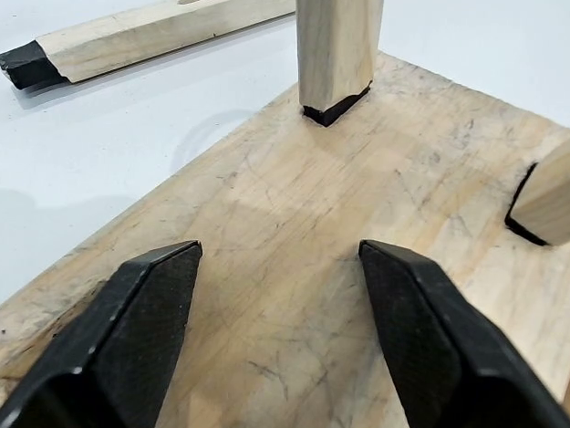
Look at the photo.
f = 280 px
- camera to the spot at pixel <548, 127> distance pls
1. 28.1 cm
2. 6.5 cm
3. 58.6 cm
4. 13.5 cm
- 4
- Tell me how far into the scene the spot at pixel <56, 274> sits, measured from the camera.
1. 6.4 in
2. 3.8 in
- 2
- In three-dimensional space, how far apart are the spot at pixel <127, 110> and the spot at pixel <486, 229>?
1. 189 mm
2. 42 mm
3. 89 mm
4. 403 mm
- 1
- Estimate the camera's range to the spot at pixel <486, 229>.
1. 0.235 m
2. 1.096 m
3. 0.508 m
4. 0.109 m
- 4
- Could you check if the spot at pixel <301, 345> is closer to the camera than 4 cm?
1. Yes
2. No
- 2
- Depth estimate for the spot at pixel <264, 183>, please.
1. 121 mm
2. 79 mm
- 1
